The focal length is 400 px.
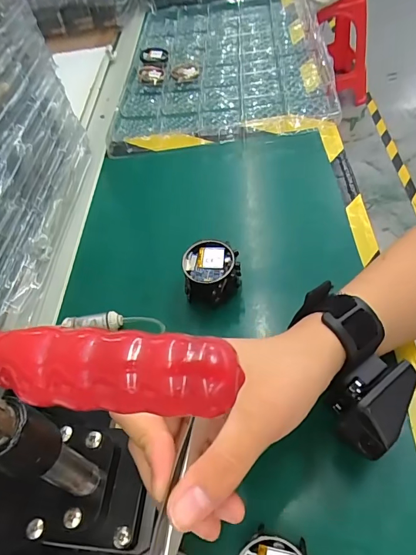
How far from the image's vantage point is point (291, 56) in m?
0.628

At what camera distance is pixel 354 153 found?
63.58 inches

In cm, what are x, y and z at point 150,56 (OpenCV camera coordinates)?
(-9.8, -37.5, 67.6)

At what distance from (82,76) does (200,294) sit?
18.52 inches

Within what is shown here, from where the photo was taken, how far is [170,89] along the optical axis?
60.9 centimetres

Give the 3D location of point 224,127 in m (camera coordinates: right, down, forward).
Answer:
(0.022, -0.195, 0.516)

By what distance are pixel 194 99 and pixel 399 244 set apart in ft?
1.340

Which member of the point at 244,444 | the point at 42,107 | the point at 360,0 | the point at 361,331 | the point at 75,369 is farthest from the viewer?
the point at 360,0

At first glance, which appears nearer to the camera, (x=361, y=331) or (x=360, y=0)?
(x=361, y=331)

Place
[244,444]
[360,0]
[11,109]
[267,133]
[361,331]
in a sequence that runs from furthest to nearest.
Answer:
[360,0] → [267,133] → [11,109] → [361,331] → [244,444]

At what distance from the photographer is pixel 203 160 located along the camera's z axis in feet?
1.697

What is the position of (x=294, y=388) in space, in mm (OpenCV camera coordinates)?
(43, 56, 199)

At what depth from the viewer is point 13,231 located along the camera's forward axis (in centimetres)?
36.3

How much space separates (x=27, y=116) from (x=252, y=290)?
36.0 cm

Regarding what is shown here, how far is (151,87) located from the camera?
2.033 ft

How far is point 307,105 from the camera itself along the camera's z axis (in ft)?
1.717

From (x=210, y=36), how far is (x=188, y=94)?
7.40 inches

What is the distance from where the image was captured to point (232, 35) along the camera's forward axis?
2.318ft

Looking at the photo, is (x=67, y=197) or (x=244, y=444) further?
(x=67, y=197)

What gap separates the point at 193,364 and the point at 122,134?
0.512 meters

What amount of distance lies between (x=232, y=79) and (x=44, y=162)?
1.111 feet

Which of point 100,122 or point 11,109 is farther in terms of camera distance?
point 100,122

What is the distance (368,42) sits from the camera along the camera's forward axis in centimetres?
166.0
